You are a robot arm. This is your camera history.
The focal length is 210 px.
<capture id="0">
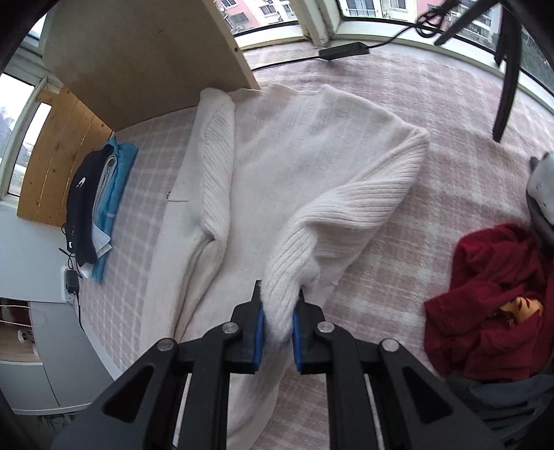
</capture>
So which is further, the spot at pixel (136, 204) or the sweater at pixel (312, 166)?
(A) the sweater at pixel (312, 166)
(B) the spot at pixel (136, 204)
(B) the spot at pixel (136, 204)
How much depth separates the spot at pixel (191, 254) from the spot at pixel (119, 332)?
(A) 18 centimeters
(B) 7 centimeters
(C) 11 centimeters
(B) 7 centimeters
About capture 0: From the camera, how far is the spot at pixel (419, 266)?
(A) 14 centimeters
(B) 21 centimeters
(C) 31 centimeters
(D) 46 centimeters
(A) 14 centimeters
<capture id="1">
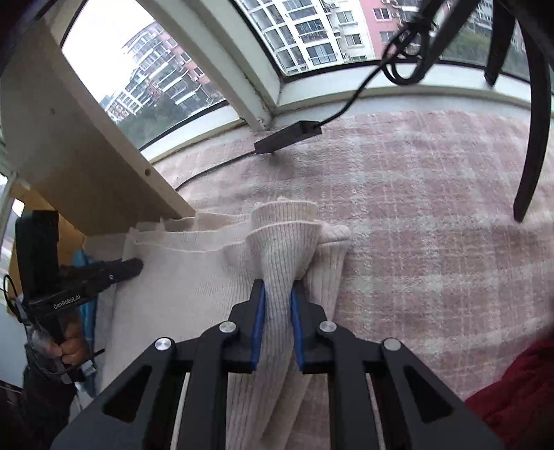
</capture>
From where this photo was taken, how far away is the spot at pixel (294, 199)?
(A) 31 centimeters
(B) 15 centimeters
(B) 15 centimeters
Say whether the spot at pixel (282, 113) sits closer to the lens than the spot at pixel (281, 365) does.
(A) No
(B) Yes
(A) No
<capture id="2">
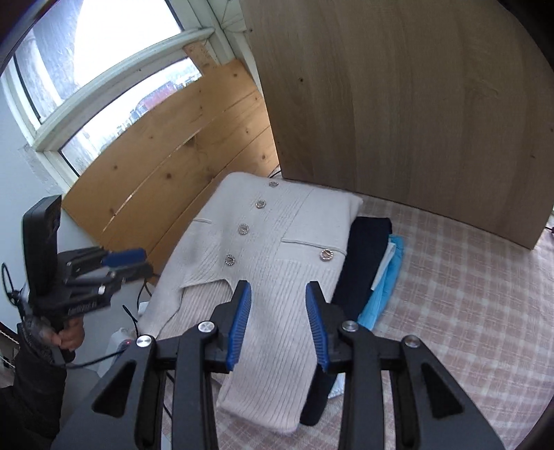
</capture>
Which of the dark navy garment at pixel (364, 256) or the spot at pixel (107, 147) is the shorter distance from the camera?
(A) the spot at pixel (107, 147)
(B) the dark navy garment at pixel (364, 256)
(B) the dark navy garment at pixel (364, 256)
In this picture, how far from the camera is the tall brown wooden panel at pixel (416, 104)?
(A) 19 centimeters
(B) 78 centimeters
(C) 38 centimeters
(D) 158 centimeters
(A) 19 centimeters
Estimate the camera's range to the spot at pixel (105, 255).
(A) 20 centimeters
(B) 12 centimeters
(A) 20 centimeters
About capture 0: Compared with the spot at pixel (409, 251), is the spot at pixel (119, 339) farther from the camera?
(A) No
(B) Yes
(B) Yes
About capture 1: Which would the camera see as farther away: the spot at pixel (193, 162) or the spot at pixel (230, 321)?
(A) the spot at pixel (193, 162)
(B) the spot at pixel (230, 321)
(A) the spot at pixel (193, 162)
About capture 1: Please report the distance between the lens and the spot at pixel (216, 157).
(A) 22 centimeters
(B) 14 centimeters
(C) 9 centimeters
(A) 22 centimeters
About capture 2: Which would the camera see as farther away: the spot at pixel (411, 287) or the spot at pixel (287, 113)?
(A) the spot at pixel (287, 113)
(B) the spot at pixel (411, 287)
(A) the spot at pixel (287, 113)
